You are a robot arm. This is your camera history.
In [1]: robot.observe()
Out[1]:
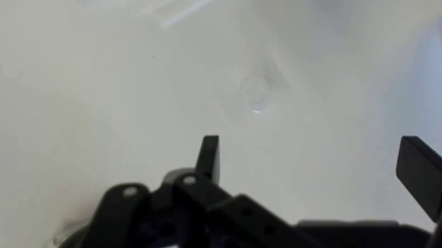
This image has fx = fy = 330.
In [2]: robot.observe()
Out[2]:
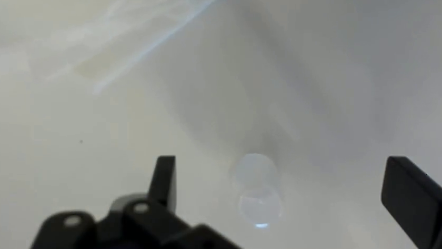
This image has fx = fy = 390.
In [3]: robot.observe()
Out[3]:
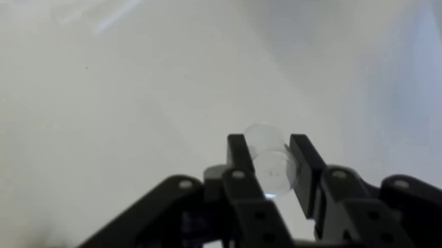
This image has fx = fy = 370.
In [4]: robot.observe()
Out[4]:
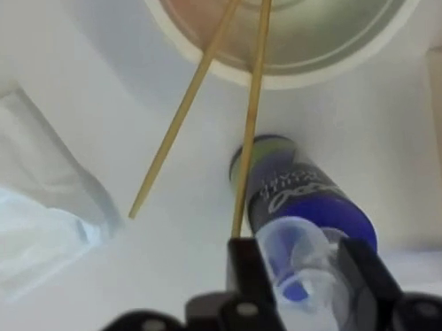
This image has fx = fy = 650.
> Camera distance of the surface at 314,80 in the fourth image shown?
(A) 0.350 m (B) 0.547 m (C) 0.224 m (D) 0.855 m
(A) 0.350 m
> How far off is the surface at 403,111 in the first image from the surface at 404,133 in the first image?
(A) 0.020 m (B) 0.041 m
(A) 0.020 m
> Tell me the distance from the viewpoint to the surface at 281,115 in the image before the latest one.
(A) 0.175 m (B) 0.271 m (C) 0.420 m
(B) 0.271 m
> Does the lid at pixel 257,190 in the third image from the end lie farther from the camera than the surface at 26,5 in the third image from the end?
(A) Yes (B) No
(A) Yes
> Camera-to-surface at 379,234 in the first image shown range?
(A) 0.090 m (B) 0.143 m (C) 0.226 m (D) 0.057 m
(A) 0.090 m
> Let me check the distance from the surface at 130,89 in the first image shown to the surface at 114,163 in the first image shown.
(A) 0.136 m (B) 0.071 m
(B) 0.071 m
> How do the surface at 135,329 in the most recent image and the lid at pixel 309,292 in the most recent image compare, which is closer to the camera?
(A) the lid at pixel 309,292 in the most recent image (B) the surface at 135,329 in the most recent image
(B) the surface at 135,329 in the most recent image
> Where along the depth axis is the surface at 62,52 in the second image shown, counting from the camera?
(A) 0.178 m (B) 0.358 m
(A) 0.178 m
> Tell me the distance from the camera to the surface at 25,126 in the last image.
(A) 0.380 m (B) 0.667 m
(A) 0.380 m
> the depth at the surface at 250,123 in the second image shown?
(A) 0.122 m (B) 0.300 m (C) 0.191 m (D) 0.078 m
(C) 0.191 m
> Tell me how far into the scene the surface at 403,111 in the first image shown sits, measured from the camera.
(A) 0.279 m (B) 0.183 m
(A) 0.279 m
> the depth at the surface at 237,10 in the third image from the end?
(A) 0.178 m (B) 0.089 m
(A) 0.178 m
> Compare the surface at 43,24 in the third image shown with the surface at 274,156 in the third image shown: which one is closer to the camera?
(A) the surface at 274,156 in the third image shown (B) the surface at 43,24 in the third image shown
(A) the surface at 274,156 in the third image shown
